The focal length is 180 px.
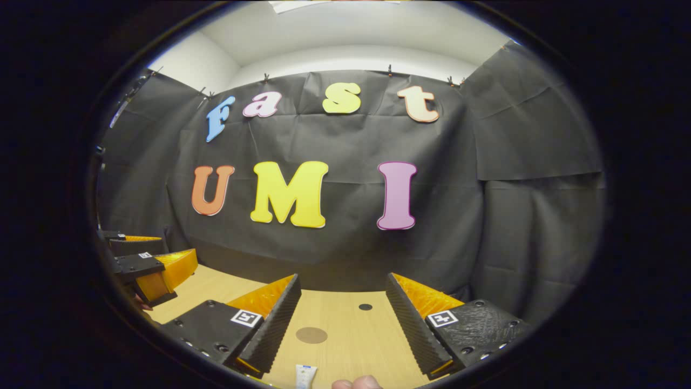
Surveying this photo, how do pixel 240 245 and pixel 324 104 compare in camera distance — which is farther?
pixel 324 104

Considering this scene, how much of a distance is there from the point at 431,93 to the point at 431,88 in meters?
0.054

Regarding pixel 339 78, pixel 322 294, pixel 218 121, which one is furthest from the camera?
pixel 339 78

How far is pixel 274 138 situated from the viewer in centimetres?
74.0

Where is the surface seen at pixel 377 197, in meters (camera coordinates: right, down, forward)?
(0.123, -0.010, 0.691)

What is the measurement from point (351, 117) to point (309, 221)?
1.961ft

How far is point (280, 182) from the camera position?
0.718m

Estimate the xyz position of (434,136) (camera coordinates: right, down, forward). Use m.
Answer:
(0.431, -0.352, 0.721)

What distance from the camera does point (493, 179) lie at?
58.0 cm

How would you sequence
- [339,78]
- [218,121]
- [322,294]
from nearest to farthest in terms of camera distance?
[322,294]
[218,121]
[339,78]

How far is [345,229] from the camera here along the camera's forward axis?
68.7 cm

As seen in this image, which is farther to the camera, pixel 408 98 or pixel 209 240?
pixel 408 98

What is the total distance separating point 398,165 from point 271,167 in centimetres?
56.0

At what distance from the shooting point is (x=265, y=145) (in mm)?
737

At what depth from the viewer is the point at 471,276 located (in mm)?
603

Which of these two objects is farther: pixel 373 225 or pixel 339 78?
pixel 339 78

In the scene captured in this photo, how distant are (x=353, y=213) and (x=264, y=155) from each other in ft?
1.687

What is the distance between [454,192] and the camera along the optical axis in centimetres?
68.7

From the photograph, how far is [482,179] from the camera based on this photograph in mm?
642

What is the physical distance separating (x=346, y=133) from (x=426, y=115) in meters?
0.453

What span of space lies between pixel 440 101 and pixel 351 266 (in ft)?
3.662

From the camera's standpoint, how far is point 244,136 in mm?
729

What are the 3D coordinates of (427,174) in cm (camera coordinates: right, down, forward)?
(35.8, -12.7, 69.8)
